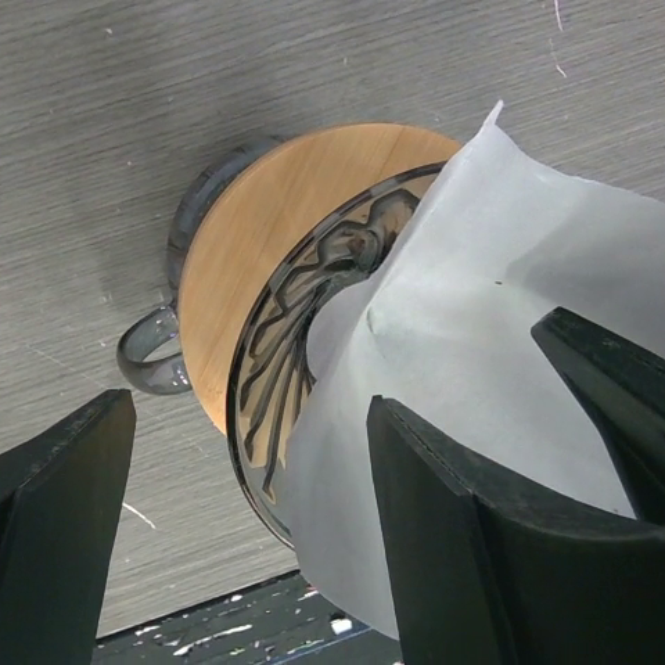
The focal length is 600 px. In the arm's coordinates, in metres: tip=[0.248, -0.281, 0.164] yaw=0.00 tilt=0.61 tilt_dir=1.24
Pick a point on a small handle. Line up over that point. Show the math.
Small handle: at (151, 326)
Spot straight below the gripper: (218, 355)
Gap right in the picture ≈ -0.017 m
Gap up in the picture ≈ -0.012 m, after correcting for the viewing angle (in raw pixels, the point is above the landing spot)
Picture right, in the arm's axes = (cos(yaw), sin(yaw)) = (cos(0.00), sin(0.00)) = (1.000, 0.000)
Picture up, in the arm's axes = (-sin(yaw), cos(yaw)) = (0.000, 1.000)
Move = gap right · picture right + gap up · picture up = -0.017 · (1.000, 0.000) + (-0.012) · (0.000, 1.000) = (-0.017, -0.012) m
Target = tip + move = (0.248, -0.281) + (-0.017, -0.012) = (0.231, -0.293) m
Length of the move = √((-0.017)² + (-0.012)²) = 0.021 m
Lined up to begin with (within 0.02 m)? 0.021 ≥ 0.02, so no
